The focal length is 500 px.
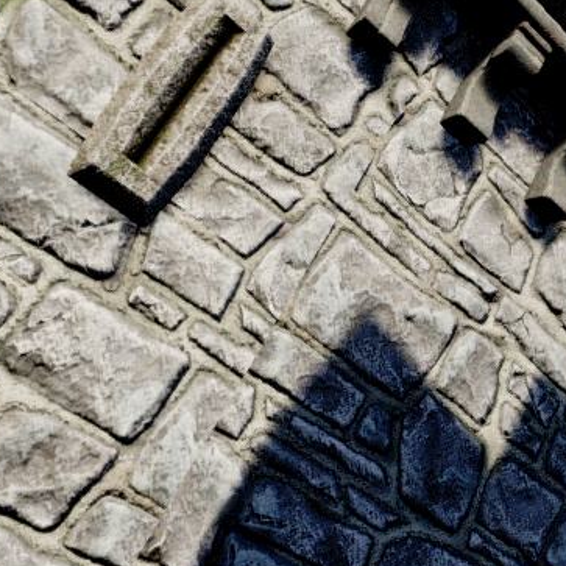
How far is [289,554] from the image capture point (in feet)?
10.9

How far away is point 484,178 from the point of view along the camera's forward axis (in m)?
4.11

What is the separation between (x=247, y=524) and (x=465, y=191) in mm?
2890

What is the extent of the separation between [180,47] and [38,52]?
0.81 m

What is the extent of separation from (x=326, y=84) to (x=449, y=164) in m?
1.18

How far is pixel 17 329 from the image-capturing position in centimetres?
260

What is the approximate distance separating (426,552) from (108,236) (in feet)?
10.3

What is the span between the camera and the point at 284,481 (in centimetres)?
332

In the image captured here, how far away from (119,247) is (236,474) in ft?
5.23

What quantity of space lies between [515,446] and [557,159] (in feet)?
7.59

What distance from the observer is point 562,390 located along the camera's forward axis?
4417mm

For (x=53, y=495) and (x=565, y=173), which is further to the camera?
(x=565, y=173)

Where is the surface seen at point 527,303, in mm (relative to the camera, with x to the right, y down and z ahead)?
(1939, 149, 4279)

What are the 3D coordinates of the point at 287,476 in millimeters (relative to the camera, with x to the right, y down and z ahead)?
(10, 1249, 3327)

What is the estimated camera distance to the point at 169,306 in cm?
296

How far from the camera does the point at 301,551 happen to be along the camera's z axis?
3362mm

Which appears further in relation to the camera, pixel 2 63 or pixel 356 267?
pixel 356 267

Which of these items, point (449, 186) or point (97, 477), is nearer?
point (97, 477)

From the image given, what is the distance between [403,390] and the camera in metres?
3.73

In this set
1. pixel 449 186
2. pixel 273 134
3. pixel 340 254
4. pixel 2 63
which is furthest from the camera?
pixel 449 186

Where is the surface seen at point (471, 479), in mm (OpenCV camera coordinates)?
(1382, 1459, 3989)

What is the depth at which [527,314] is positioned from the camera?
4.27 meters

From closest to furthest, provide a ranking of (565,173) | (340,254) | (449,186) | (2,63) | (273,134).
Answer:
(2,63)
(273,134)
(340,254)
(449,186)
(565,173)
